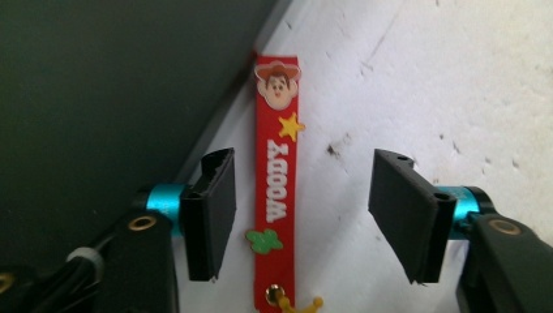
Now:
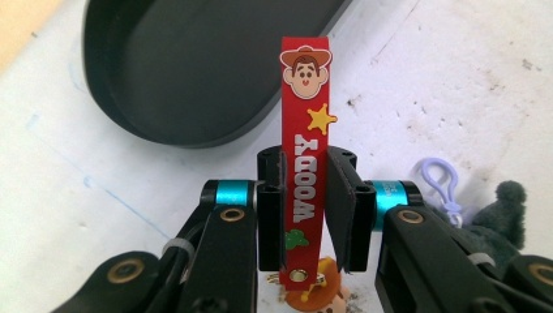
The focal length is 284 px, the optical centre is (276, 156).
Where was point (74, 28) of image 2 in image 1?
out of view
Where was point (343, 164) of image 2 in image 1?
on the gripper
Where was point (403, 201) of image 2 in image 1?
on the gripper
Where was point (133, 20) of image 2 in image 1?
out of view
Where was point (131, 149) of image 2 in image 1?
out of view
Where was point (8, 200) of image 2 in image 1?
out of view
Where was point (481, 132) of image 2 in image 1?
[550, 174]
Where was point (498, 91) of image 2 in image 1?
out of view
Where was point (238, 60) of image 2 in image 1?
[109, 90]
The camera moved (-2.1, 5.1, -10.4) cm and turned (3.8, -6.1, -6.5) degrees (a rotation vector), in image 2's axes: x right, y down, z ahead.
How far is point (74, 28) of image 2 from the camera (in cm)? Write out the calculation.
In image 1: out of view, so can't triangulate
Estimated depth ≈ 23.3 cm
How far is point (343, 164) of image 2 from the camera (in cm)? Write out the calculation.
In image 1: it moves with the camera, so can't triangulate
Estimated depth ≈ 8.2 cm
